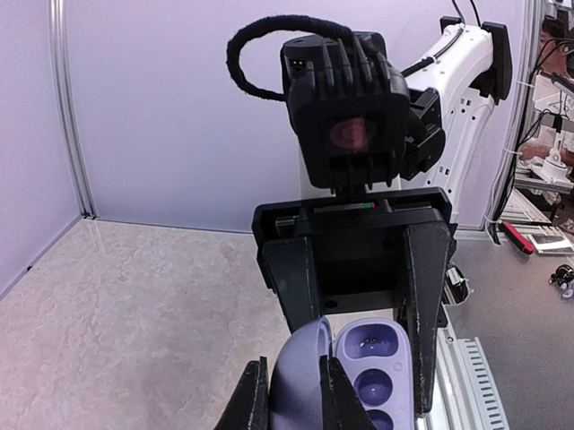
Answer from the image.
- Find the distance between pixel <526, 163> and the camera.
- Looks like 102.8 centimeters.
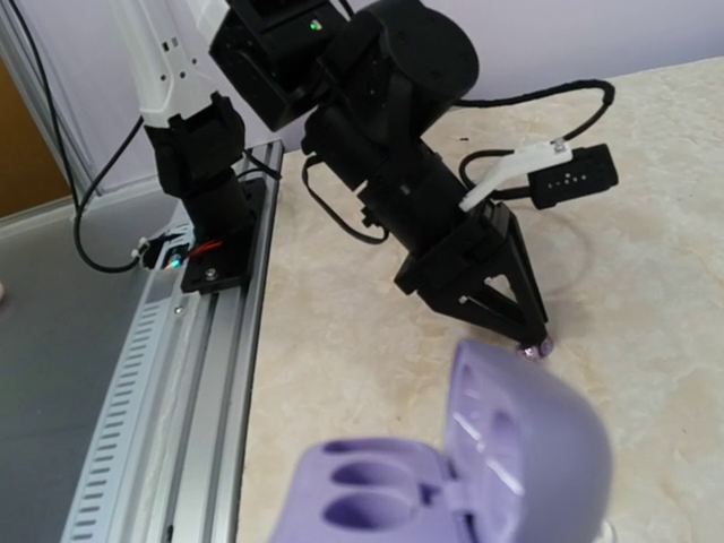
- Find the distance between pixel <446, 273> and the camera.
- Looks like 34.2 centimeters.
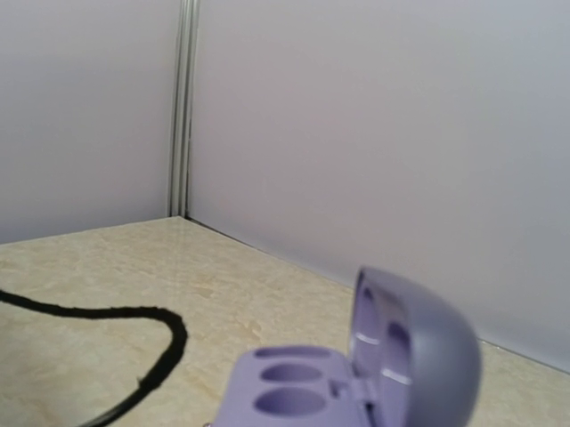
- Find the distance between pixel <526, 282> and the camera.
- Looks like 54.7 centimeters.
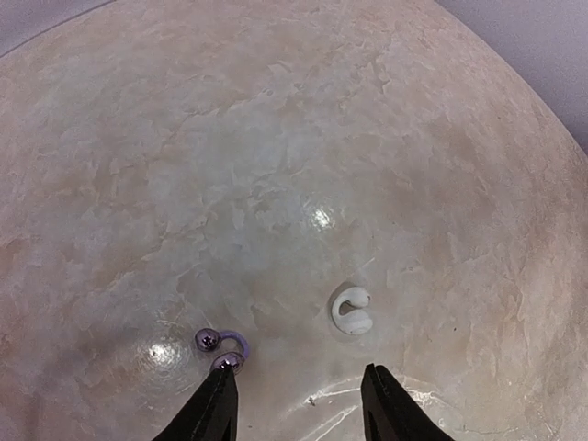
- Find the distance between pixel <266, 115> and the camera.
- Looks like 23.4 centimeters.
